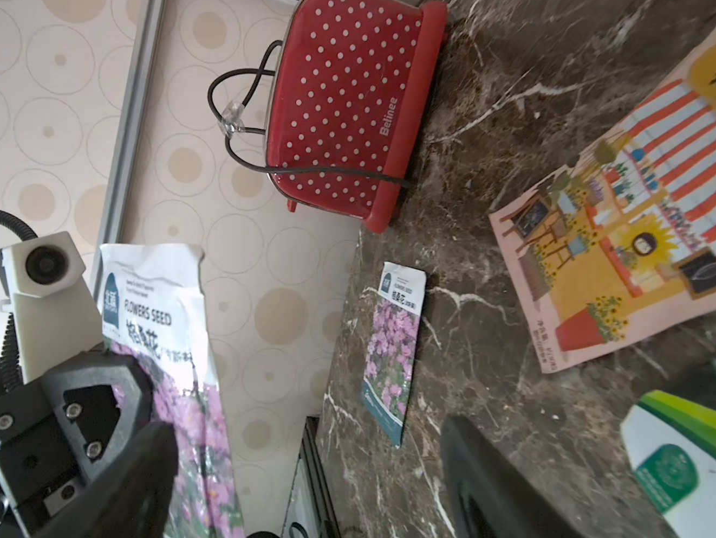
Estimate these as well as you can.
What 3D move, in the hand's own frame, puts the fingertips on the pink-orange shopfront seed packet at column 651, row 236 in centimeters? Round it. right 17 / up 0 / forward 10
